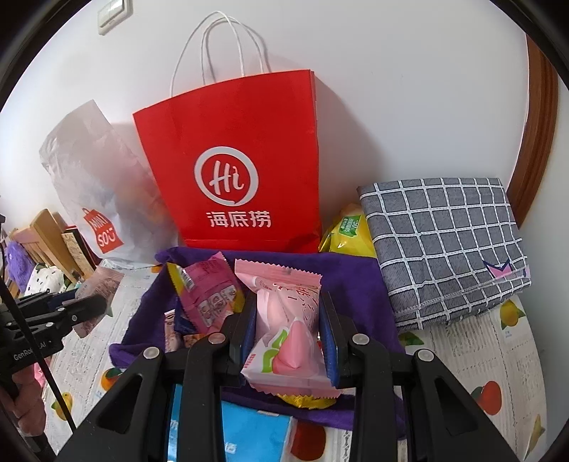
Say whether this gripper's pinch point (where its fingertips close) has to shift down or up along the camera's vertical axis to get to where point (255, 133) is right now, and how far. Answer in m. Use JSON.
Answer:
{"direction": "up", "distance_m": 0.154}

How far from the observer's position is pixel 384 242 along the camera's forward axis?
279 mm

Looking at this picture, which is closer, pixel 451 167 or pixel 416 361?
pixel 416 361

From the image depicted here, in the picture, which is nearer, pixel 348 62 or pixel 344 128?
pixel 348 62

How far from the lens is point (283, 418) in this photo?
5.52 inches

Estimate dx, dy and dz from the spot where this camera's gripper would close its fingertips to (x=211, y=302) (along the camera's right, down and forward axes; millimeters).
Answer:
(-93, 35, 113)

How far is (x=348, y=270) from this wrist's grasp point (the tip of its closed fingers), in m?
0.18

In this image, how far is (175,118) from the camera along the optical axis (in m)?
0.20

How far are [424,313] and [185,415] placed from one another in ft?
0.88

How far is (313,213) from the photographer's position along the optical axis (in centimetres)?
28.4

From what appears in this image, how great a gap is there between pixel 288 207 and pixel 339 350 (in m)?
0.22

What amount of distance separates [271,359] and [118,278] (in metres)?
0.17

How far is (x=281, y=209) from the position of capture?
280 mm

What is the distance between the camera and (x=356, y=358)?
0.232ft

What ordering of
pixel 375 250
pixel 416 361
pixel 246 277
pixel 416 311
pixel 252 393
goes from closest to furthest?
pixel 416 361, pixel 246 277, pixel 252 393, pixel 416 311, pixel 375 250

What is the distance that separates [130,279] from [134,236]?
0.11 m

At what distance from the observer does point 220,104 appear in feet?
0.63

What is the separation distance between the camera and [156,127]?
8.17 inches

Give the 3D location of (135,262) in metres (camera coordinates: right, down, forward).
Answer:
(-0.301, 0.041, 0.353)

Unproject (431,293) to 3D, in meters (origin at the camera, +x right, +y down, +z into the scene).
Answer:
(0.184, 0.066, 0.233)

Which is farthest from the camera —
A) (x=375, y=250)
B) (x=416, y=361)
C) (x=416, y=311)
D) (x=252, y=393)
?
(x=375, y=250)

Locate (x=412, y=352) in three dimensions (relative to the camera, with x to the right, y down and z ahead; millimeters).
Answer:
(152, 136, 213)

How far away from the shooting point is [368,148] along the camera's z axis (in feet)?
1.03

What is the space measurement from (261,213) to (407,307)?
22.0 centimetres

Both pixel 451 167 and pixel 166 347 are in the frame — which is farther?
pixel 451 167

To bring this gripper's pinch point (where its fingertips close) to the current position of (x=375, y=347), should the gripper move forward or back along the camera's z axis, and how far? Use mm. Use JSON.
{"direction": "back", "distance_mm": 59}

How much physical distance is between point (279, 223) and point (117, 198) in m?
0.26
